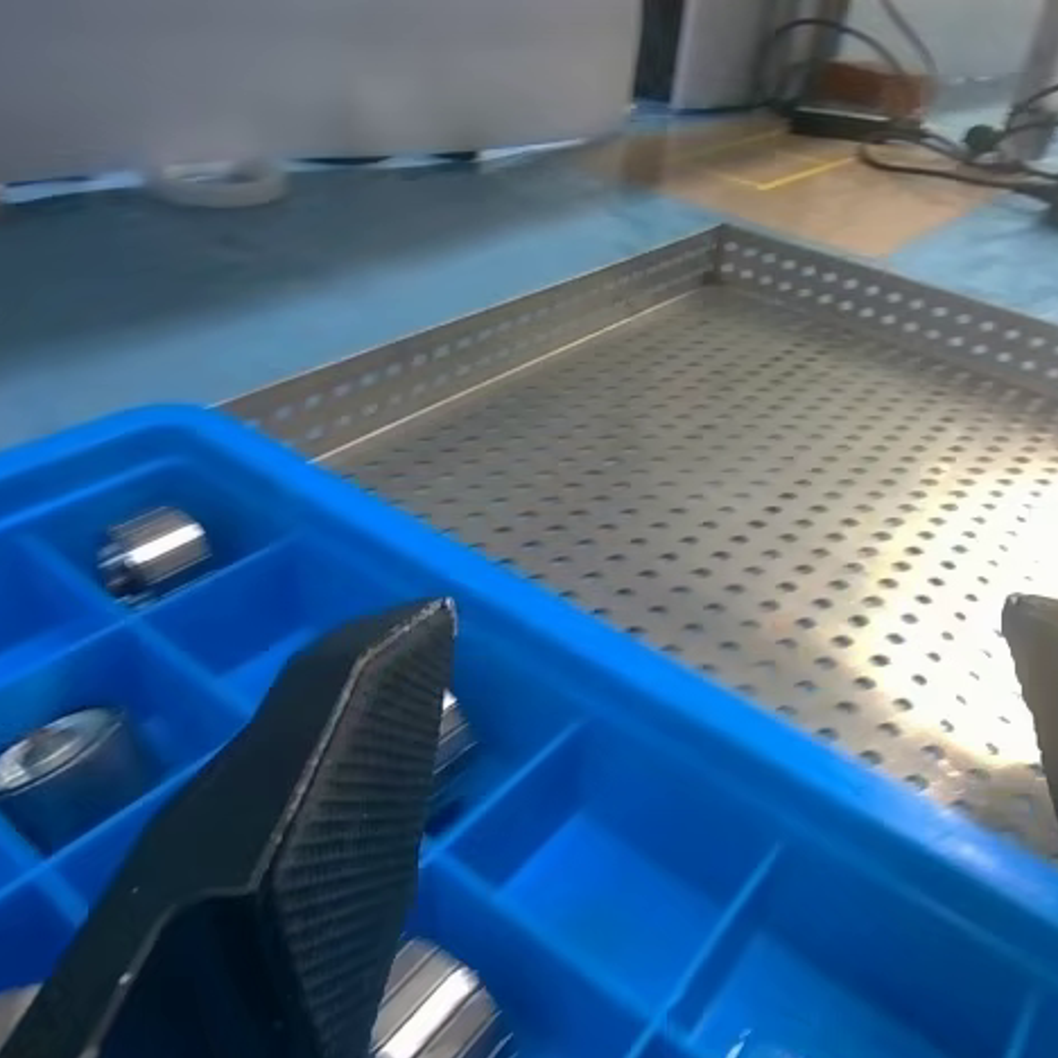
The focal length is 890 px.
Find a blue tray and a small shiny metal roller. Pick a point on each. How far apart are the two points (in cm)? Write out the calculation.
Blue tray: at (683, 894), depth ≈ 22.2 cm
Small shiny metal roller: at (150, 552), depth ≈ 26.2 cm
Gap across the image ≈ 17.8 cm
Depth gap = 26.2 - 22.2 = 4.0 cm
Straight-line distance = √(gap across the image² + depth gap²) = √(17.8² + 4.0²) = 18.2 cm
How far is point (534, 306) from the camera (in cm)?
46.8
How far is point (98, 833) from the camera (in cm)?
18.2
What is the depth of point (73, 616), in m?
0.25
